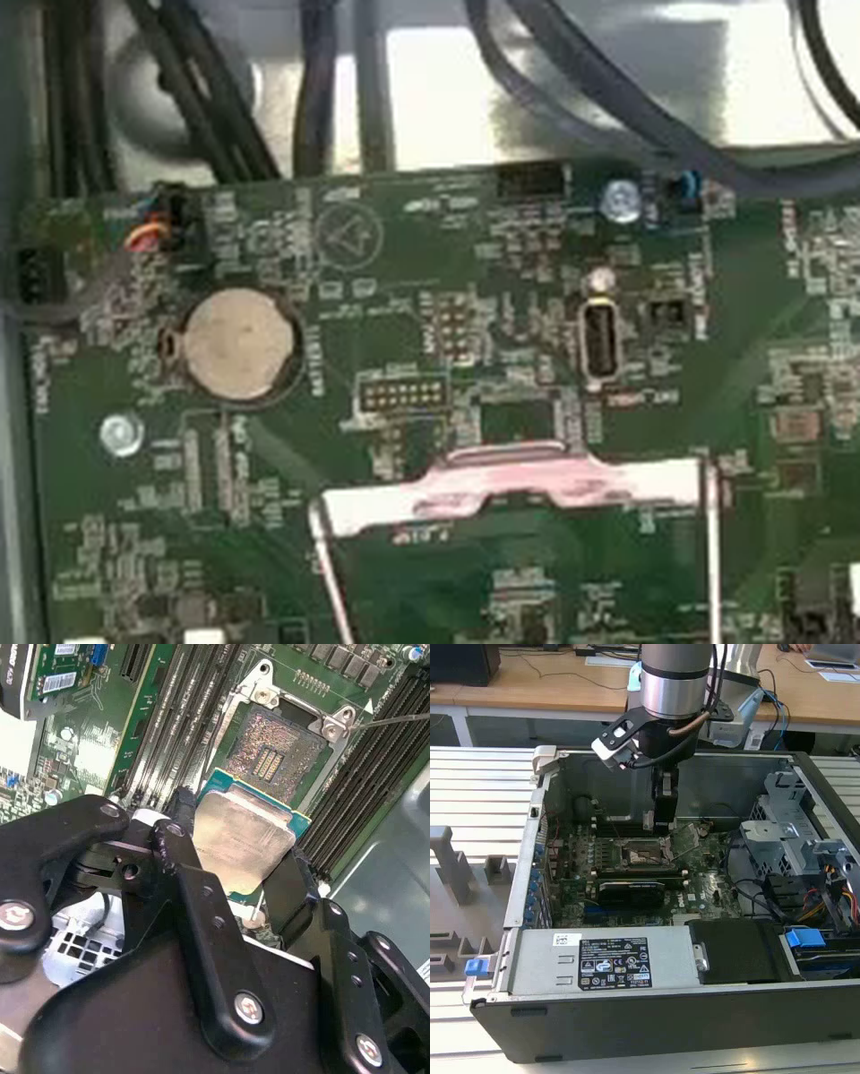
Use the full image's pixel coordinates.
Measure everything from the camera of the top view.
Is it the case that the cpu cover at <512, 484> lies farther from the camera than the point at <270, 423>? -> Nope.
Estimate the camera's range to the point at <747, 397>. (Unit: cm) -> 24.0 centimetres.
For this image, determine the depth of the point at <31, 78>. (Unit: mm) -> 275 millimetres.
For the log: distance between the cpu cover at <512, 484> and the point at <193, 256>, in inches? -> 3.5 inches.
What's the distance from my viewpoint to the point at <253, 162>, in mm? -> 269 millimetres.
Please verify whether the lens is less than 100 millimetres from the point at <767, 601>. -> Nope.
